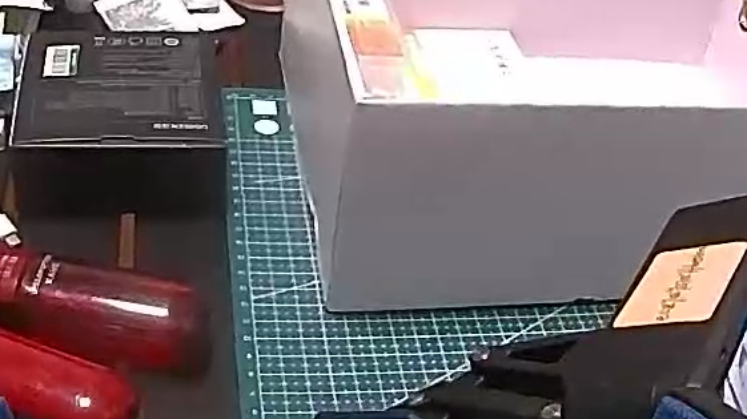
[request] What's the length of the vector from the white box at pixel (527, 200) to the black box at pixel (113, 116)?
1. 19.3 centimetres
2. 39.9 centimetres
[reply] 1
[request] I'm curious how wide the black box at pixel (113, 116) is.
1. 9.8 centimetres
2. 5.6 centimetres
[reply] 1
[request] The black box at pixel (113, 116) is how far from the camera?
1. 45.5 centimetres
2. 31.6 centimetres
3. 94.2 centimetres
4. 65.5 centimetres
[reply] 1
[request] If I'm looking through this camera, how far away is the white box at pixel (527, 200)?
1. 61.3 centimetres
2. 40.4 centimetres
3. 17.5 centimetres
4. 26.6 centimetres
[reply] 2
